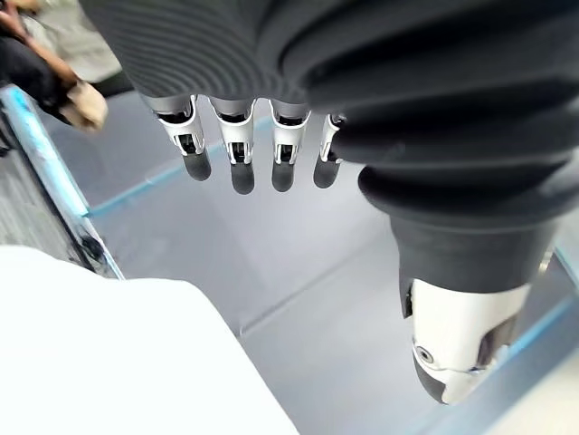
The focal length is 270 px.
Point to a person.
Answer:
(54, 82)

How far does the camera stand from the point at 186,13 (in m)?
0.074

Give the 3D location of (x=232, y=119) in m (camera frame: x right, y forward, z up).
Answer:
(-0.038, 0.162, 0.062)

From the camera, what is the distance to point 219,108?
15.4 cm

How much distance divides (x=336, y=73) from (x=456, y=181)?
0.129 ft

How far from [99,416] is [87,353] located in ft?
0.146

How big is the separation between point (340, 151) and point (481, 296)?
6.5cm

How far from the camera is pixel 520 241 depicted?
7.2cm

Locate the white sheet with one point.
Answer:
(109, 354)

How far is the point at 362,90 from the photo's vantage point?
0.064 metres

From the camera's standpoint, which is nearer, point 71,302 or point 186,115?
point 186,115

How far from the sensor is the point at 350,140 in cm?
7.3

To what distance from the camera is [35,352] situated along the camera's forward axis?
0.171m

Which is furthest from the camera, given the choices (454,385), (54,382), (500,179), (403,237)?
(54,382)

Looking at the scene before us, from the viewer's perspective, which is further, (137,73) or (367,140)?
(137,73)

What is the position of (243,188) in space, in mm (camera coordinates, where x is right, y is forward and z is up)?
(-42, 215, 29)

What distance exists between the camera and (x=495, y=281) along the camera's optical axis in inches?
3.29

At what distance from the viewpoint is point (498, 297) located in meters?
0.087
